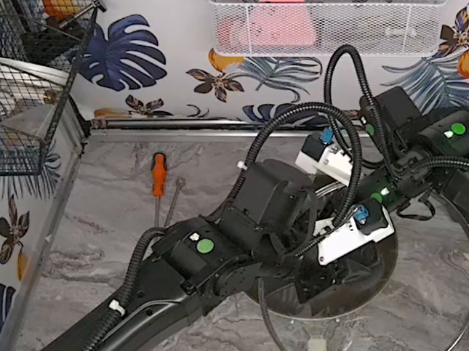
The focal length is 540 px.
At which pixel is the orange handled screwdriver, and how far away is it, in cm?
(159, 172), 115.0 cm
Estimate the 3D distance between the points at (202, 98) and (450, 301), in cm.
69.0
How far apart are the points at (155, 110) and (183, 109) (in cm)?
7.1
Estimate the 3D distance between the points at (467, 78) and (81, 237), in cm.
85.6
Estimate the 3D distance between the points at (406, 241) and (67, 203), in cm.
70.1
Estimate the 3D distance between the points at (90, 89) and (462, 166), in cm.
94.0
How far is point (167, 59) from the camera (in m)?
1.12
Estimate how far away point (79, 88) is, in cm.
122.8
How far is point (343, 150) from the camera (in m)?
0.70
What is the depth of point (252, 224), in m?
0.54
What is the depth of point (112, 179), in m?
1.16
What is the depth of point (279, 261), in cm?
58.2
